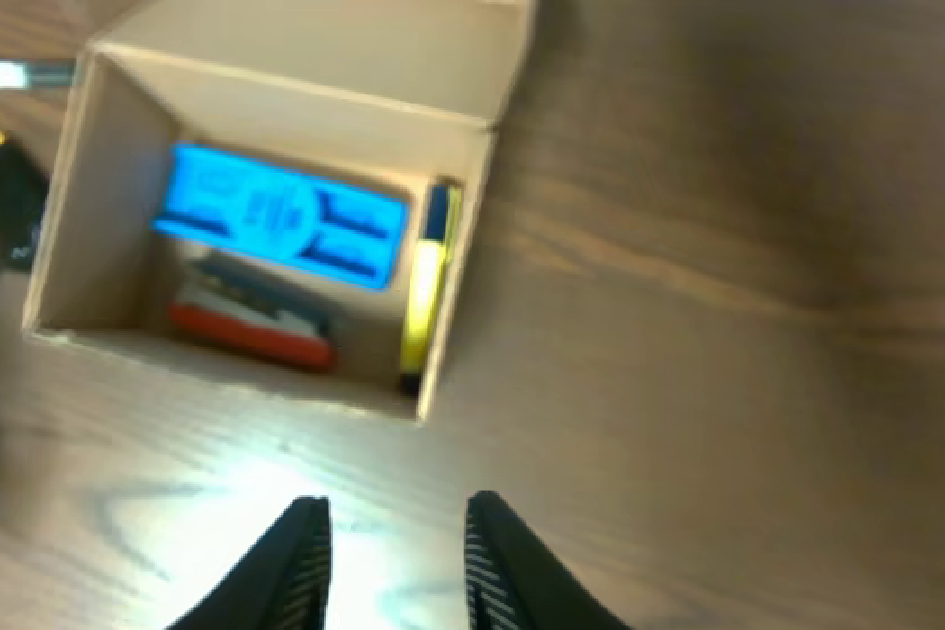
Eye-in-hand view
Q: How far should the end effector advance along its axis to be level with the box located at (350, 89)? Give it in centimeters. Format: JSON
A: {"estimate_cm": 21.1}
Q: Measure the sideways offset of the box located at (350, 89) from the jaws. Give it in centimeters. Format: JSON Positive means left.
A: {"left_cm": 2.1}
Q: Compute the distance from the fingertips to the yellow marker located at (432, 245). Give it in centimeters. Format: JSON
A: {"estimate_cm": 24.8}
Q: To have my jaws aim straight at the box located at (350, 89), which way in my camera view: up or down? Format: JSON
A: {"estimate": "up"}
